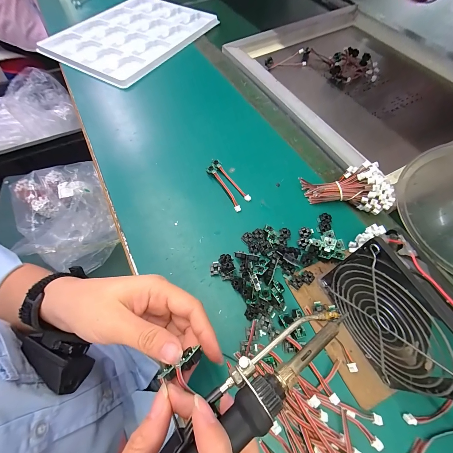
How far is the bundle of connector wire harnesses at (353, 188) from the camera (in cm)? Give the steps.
Edge pixels: (310, 203), (390, 183)
Actual span ≈ 11.8 cm
Apparent span = √((390 - 310)² + (203 - 183)²) = 82 px
Focal length ≈ 230 px
Depth = focal length × actual span / apparent span = 230 × 11.8 / 82 = 33.1 cm
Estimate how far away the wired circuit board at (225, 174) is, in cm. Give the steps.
Edge pixels: (213, 160), (250, 201)
Actual span ≈ 8.5 cm
Apparent span = √((250 - 213)² + (201 - 160)²) = 55 px
Depth = focal length × actual span / apparent span = 230 × 8.5 / 55 = 35.5 cm
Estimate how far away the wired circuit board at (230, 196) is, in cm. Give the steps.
Edge pixels: (208, 166), (240, 210)
Actual span ≈ 8.3 cm
Apparent span = √((240 - 208)² + (210 - 166)²) = 54 px
Depth = focal length × actual span / apparent span = 230 × 8.3 / 54 = 35.4 cm
